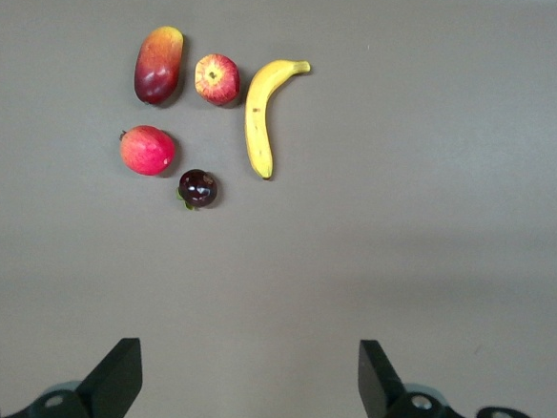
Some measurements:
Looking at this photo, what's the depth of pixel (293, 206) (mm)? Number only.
613
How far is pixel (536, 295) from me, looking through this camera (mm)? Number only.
601
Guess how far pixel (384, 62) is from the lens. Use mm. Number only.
592
